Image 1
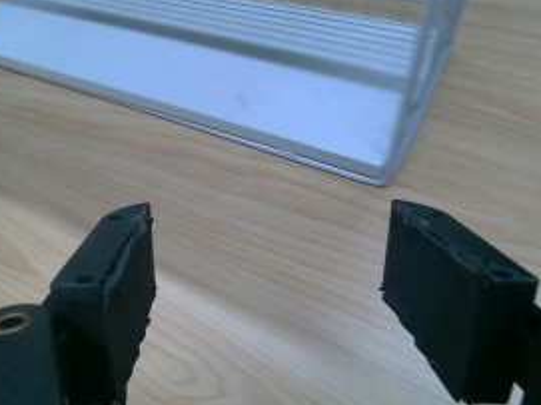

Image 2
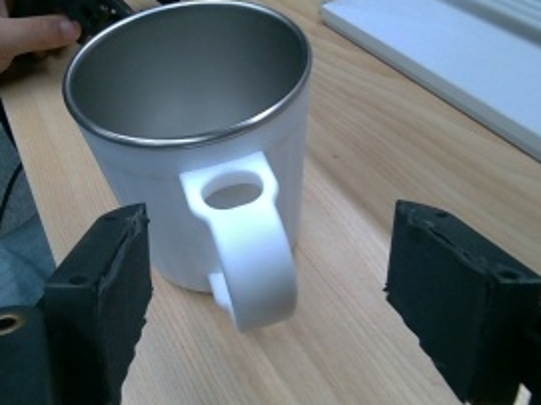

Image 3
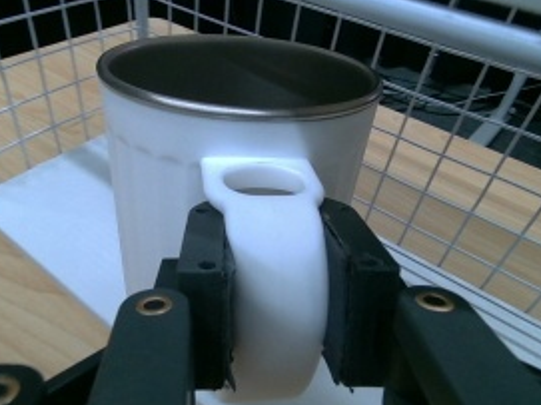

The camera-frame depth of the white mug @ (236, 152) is 9.7 cm.
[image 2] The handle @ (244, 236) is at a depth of 12.2 cm.
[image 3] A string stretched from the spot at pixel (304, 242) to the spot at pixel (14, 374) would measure 5.0 cm.
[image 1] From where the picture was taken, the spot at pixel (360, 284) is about 20.7 cm away.
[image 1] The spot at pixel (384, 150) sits 24.2 cm from the camera.
